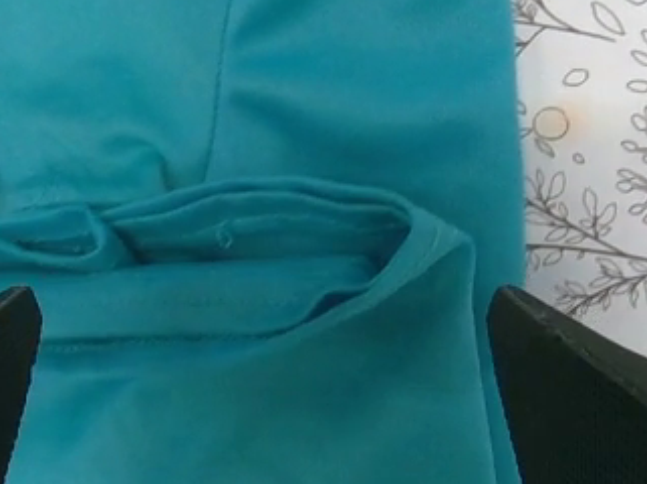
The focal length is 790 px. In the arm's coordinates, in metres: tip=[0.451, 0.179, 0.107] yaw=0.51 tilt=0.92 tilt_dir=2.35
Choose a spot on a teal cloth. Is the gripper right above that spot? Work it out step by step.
Teal cloth: at (184, 47)
Going straight down, the gripper lands at: (334, 279)
Gap right in the picture ≈ -0.048 m
Gap up in the picture ≈ 0.064 m
Picture right, in the arm's axes = (cos(yaw), sin(yaw)) = (cos(0.51), sin(0.51)) = (0.873, 0.488)
Picture up, in the arm's axes = (-sin(yaw), cos(yaw)) = (-0.488, 0.873)
Move = gap right × picture right + gap up × picture up = -0.048 × (0.873, 0.488) + 0.064 × (-0.488, 0.873) = (-0.073, 0.032) m
New position = tip + move = (0.451, 0.179) + (-0.073, 0.032) = (0.378, 0.211) m
Length of the move = √((-0.073)² + 0.032²) = 0.080 m
Lined up (within 0.02 m)? 0.080 ≥ 0.02, so no
